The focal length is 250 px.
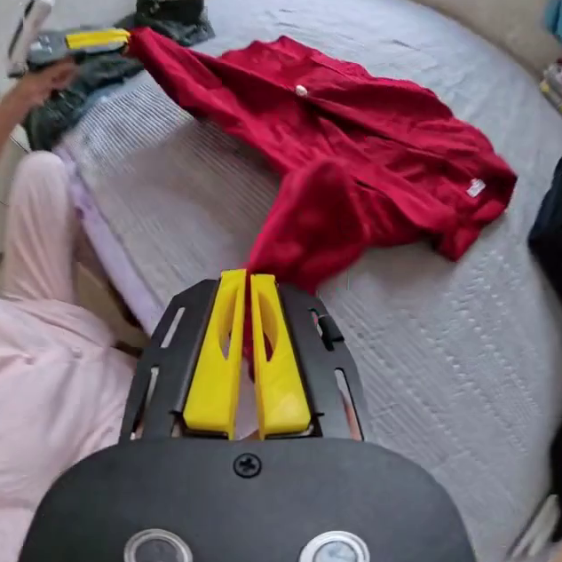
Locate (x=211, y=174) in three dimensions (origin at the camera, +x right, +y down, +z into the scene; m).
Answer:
(-0.106, -0.167, 0.359)

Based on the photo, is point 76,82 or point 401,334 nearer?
point 401,334

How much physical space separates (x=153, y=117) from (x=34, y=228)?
1.100ft

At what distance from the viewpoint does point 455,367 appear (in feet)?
0.913

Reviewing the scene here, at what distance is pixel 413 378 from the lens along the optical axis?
276mm

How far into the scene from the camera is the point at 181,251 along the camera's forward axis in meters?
0.329

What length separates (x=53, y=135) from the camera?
410 mm

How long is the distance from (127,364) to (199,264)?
0.264 m

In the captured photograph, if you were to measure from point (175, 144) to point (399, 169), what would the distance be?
0.380 metres

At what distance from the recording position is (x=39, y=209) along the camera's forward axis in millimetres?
331

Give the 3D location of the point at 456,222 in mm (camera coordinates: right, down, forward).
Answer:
(252, -79, 303)

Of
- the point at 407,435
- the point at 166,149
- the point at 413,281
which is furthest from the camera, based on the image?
the point at 166,149

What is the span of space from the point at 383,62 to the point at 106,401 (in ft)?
3.201

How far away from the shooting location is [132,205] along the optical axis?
35.2cm

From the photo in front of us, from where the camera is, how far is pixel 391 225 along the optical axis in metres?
0.302

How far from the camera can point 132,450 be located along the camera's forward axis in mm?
43

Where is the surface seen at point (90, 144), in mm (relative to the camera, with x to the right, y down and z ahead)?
(-411, -300, 391)

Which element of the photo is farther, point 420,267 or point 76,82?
point 76,82

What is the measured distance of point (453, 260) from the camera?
0.319 meters

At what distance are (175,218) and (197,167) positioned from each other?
0.320 feet

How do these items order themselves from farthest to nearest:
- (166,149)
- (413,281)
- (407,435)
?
(166,149) → (413,281) → (407,435)

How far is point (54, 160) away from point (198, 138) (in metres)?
0.337
